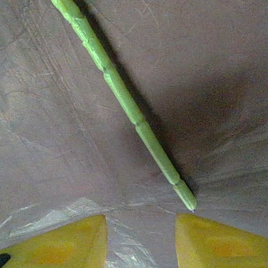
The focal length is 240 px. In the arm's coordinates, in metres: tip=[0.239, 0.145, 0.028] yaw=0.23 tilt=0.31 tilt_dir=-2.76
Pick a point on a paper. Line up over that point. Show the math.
Paper: at (236, 77)
Going straight down, the gripper lands at: (153, 192)
Gap right in the picture: about 0.026 m
Gap up in the picture: about 0.054 m
Picture right, in the arm's axes = (cos(yaw), sin(yaw)) = (cos(0.23), sin(0.23)) = (0.974, 0.228)
Picture up, in the arm's axes = (-sin(yaw), cos(yaw)) = (-0.228, 0.974)
Move = gap right * picture right + gap up * picture up = 0.026 * (0.974, 0.228) + 0.054 * (-0.228, 0.974) = (0.013, 0.059) m
New position = tip + move = (0.239, 0.145) + (0.013, 0.059) = (0.252, 0.204) m
Distance to move = sqrt(0.013^2 + 0.059^2) = 0.060 m
Lined up before the move (within 0.02 m)? 0.060 >= 0.02, so no
